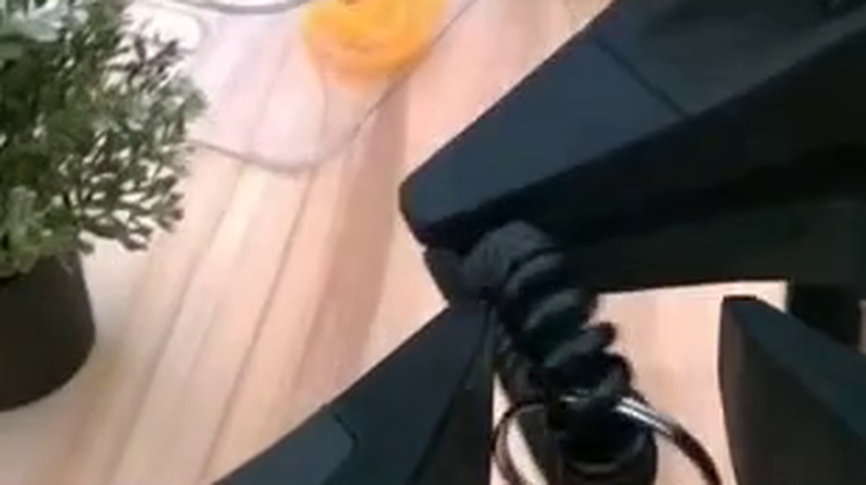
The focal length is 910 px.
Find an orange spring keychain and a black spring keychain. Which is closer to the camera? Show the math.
Orange spring keychain: at (368, 35), depth ≈ 57.5 cm
Black spring keychain: at (581, 413), depth ≈ 10.2 cm
Compare the depths: 10.2 < 57.5
Answer: black spring keychain
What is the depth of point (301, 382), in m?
0.394
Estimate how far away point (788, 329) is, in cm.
9.3
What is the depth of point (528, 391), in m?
0.104
